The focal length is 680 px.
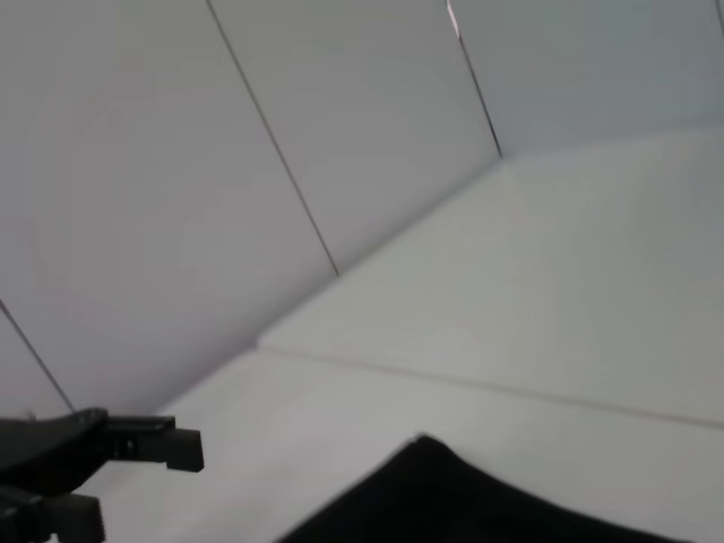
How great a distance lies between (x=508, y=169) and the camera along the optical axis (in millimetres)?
1116

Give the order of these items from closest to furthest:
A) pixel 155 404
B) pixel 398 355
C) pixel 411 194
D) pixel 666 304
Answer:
pixel 666 304, pixel 398 355, pixel 155 404, pixel 411 194

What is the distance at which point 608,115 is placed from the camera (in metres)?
1.002

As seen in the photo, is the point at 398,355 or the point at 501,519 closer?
the point at 501,519

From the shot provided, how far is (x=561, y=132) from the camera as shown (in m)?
1.073

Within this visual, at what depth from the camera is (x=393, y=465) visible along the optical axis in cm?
51.1

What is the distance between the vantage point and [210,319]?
35.39 inches

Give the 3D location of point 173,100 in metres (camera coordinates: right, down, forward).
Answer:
(-0.240, -0.213, 0.849)

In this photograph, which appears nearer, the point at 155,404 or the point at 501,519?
the point at 501,519

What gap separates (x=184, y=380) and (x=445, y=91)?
596mm

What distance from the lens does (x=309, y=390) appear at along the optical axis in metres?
0.687

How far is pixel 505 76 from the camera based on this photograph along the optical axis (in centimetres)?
107.8

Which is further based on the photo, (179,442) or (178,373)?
(178,373)

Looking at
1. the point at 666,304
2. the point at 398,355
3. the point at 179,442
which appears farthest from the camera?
the point at 398,355

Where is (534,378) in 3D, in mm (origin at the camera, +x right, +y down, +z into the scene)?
(130, 83, 541)

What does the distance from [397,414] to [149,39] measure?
21.67 inches

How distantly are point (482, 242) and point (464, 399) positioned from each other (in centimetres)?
34.4

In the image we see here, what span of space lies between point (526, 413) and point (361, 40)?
0.673 m

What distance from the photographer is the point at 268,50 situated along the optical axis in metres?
0.915

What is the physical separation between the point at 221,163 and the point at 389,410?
450mm

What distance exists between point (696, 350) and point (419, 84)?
0.688m

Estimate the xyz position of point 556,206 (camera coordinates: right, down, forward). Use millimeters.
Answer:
(237, -85, 873)

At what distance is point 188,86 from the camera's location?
0.858m
